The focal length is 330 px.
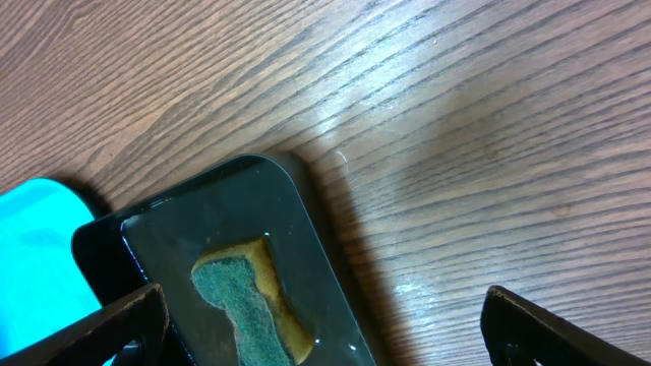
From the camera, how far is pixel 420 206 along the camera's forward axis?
0.202m

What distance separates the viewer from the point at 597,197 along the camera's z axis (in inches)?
6.84

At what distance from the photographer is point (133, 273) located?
10.52 inches

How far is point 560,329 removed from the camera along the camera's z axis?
0.067 m

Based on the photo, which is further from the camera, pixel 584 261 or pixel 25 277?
pixel 25 277

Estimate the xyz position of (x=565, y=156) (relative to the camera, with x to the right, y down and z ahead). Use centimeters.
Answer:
(12.8, -1.4, 17.3)

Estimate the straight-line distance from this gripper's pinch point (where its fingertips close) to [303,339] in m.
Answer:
0.166

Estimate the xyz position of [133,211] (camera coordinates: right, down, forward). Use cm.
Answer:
(-14.5, 2.3, 25.3)

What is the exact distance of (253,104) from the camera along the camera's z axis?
0.214m

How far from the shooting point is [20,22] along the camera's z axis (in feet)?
0.813

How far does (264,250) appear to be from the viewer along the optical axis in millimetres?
227

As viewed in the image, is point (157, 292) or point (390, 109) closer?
point (157, 292)

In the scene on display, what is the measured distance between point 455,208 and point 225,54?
172 mm

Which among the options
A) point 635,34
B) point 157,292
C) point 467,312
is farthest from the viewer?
point 467,312

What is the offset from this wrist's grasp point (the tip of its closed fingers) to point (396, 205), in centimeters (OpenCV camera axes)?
(4.6, -2.0, 11.1)

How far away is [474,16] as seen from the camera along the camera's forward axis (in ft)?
0.548

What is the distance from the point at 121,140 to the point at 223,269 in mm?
132

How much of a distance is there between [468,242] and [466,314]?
52 mm

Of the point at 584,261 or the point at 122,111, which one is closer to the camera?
the point at 584,261

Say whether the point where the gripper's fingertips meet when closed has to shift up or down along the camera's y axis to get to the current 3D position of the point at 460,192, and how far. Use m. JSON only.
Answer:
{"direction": "up", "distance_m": 0.028}

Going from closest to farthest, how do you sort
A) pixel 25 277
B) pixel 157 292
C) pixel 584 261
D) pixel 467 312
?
pixel 157 292, pixel 584 261, pixel 467 312, pixel 25 277

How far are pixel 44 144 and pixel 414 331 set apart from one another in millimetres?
331

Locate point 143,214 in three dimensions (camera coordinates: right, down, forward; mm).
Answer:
(-140, 25, 257)

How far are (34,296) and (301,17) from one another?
0.377 metres

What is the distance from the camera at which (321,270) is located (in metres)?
0.228

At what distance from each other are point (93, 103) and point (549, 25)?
30.0 centimetres

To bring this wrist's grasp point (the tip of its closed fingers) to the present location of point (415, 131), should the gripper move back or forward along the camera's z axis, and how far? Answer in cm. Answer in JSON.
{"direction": "forward", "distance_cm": 9.6}
